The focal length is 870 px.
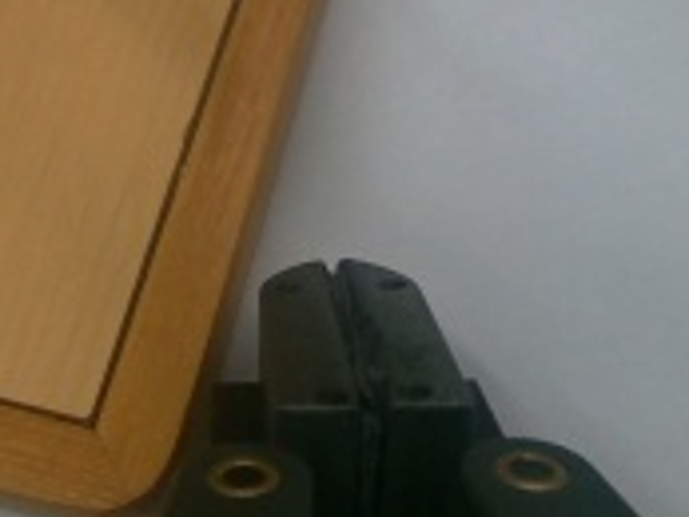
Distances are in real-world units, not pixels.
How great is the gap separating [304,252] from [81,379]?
0.039 metres

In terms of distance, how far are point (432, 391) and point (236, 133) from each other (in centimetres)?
4.8

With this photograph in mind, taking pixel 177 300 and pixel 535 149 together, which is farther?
pixel 535 149

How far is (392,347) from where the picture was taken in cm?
8.3

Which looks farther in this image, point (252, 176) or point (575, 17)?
point (575, 17)

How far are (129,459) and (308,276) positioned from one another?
2.8cm

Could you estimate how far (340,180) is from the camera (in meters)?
0.127

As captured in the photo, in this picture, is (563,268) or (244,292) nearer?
(244,292)

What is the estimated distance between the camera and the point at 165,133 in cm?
10.8

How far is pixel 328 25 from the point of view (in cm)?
13.9

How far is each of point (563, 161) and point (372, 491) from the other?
0.238 ft

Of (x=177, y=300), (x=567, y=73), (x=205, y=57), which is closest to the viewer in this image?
(x=177, y=300)

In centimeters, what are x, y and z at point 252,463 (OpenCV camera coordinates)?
(-0.8, 1.7, 7.0)

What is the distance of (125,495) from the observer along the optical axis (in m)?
0.090

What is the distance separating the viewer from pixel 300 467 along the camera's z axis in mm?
69

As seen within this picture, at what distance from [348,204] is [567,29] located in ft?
0.160

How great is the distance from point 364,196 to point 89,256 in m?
0.043

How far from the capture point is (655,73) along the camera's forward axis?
141mm

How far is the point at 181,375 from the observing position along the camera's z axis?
0.277ft

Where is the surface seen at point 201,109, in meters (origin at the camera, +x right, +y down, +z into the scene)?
(-0.019, -0.019, 0.111)

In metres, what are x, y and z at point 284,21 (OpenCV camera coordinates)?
(-0.008, -0.032, 0.118)

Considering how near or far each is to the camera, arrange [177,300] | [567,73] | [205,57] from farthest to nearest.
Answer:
[567,73] → [205,57] → [177,300]

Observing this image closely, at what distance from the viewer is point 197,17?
0.381 ft
